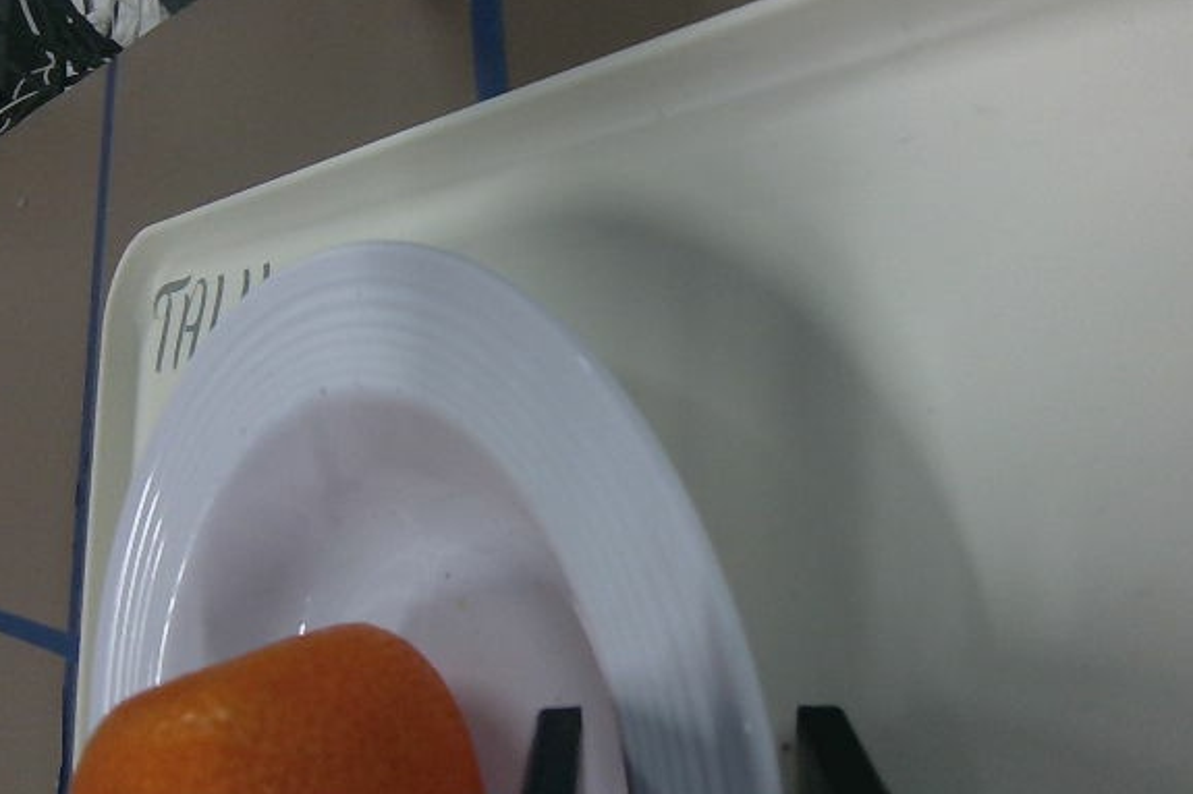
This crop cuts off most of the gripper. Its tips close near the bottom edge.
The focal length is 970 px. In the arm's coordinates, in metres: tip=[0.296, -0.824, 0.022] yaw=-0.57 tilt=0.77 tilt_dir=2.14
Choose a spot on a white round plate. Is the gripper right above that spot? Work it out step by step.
White round plate: at (389, 448)
Spot straight below the gripper: (687, 765)
Error right in the picture ≈ -0.067 m
Error up in the picture ≈ 0.060 m
Picture right, in the arm's axes = (cos(yaw), sin(yaw)) = (cos(-0.57), sin(-0.57)) = (0.842, -0.540)
Picture up, in the arm's axes = (-sin(yaw), cos(yaw)) = (0.540, 0.842)
Move = error right × picture right + error up × picture up = -0.067 × (0.842, -0.540) + 0.060 × (0.540, 0.842) = (-0.024, 0.087) m
New position = tip + move = (0.296, -0.824) + (-0.024, 0.087) = (0.272, -0.737) m
Length of the move = √((-0.024)² + 0.087²) = 0.090 m
Lined up (within 0.02 m)? 0.090 ≥ 0.02, so no
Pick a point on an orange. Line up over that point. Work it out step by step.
Orange: at (310, 749)
Spot straight below the gripper: (687, 765)
Error right in the picture ≈ -0.042 m
Error up in the picture ≈ 0.005 m
Picture right, in the arm's axes = (cos(yaw), sin(yaw)) = (cos(-0.57), sin(-0.57)) = (0.842, -0.540)
Picture up, in the arm's axes = (-sin(yaw), cos(yaw)) = (0.540, 0.842)
Move = error right × picture right + error up × picture up = -0.042 × (0.842, -0.540) + 0.005 × (0.540, 0.842) = (-0.033, 0.027) m
New position = tip + move = (0.296, -0.824) + (-0.033, 0.027) = (0.263, -0.797) m
Length of the move = √((-0.033)² + 0.027²) = 0.043 m
Lined up before the move (within 0.02 m)? 0.043 ≥ 0.02, so no
